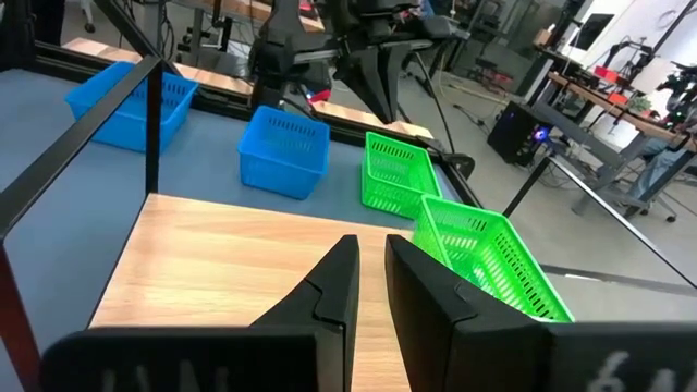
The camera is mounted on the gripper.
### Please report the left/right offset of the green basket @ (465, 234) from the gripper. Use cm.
12.6 cm right, roughly.

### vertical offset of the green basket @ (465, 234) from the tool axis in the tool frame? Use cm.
Go 12.8 cm down.

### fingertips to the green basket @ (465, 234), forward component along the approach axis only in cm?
I'd say 27.2 cm.

